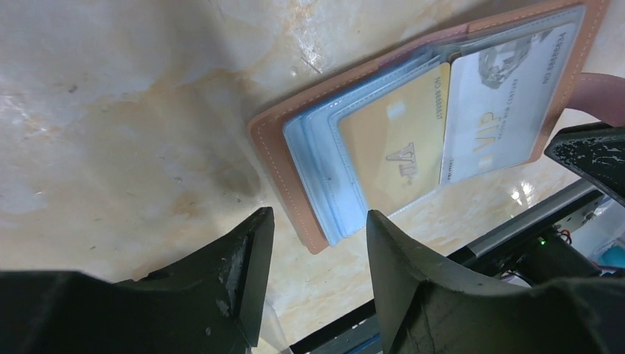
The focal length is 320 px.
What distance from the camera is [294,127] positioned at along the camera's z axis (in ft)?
0.41

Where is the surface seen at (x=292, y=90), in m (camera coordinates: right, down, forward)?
(-0.010, -0.034, 0.125)

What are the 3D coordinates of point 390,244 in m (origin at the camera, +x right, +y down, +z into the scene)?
(0.023, 0.021, 0.099)

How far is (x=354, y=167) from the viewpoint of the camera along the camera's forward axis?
15.2 cm

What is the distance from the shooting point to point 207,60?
105mm

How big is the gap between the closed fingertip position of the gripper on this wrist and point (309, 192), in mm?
13

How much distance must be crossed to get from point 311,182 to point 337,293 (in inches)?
5.77

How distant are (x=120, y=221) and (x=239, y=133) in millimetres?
62

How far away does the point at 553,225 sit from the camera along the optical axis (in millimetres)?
358

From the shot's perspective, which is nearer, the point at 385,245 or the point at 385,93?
the point at 385,245

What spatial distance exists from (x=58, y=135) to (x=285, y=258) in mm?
131

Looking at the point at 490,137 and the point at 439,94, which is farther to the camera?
the point at 490,137

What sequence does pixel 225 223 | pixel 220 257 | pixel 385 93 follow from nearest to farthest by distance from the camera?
pixel 220 257 → pixel 385 93 → pixel 225 223

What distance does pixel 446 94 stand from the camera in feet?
0.47

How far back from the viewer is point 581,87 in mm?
159

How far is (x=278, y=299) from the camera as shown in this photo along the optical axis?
0.742 ft

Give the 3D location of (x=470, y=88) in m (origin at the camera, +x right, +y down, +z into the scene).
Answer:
(0.069, -0.040, 0.143)

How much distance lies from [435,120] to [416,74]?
3.0cm

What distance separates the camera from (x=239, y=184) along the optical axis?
14.4 cm

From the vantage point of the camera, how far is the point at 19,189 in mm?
106

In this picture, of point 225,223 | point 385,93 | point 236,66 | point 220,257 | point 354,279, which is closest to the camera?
point 220,257

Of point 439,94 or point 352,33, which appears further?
point 439,94

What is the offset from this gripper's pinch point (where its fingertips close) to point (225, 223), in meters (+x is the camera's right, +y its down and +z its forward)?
(-0.045, 0.003, 0.007)

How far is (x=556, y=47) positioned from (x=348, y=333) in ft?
0.99

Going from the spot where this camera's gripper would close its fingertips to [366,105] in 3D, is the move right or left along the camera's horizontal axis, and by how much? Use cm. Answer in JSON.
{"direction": "right", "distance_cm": 2.0}

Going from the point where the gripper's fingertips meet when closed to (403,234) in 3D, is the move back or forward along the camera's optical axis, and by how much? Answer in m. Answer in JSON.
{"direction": "back", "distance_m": 0.038}
